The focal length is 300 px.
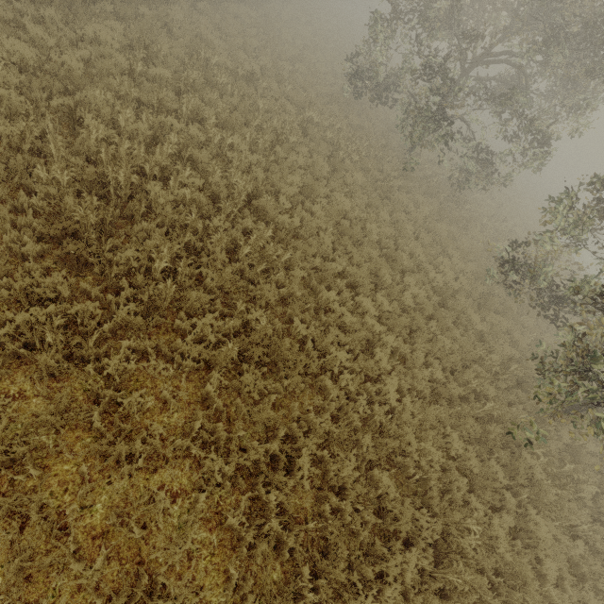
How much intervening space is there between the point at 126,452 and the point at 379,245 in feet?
30.5

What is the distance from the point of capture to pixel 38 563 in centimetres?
319

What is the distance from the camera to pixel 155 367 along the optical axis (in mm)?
5004

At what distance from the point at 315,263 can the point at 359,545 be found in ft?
19.3

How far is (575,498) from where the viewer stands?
27.5 feet

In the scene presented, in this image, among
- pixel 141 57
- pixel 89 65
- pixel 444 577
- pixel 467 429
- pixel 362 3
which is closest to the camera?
pixel 444 577

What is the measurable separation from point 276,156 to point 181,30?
720 centimetres

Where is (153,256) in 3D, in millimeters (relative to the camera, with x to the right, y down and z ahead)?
(-2690, -828, 5465)

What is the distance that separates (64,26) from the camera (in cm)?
846

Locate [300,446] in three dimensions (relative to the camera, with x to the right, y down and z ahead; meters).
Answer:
(-0.02, 2.49, 5.19)

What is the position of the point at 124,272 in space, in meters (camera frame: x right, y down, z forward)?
(-3.26, -0.54, 5.53)

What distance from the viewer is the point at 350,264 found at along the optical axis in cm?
890

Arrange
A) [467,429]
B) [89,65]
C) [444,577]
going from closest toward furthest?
1. [444,577]
2. [467,429]
3. [89,65]

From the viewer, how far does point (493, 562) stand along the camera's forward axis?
5699mm

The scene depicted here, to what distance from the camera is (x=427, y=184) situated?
1612cm

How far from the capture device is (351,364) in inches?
254

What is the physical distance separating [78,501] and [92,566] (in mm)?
723

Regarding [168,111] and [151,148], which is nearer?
[151,148]

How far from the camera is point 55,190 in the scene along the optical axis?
18.0 feet

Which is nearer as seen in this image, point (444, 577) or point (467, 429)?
point (444, 577)

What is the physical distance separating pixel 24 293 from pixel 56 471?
250cm

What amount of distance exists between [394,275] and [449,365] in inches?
126
